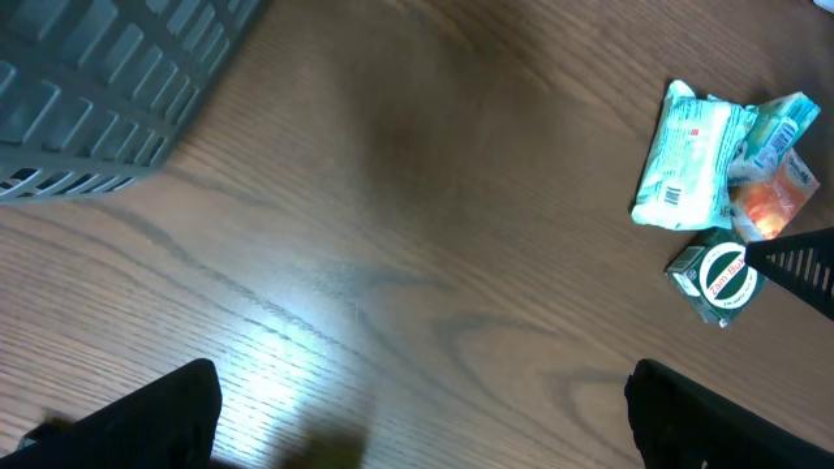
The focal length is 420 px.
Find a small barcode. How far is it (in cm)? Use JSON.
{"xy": [779, 142], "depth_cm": 33.1}
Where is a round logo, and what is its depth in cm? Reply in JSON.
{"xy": [727, 279], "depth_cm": 35.4}
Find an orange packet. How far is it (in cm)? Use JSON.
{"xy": [769, 201], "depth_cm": 35.1}
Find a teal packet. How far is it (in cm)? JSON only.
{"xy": [786, 117], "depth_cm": 33.0}
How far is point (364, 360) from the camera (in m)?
0.334
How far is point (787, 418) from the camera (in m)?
0.393
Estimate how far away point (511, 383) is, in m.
0.352
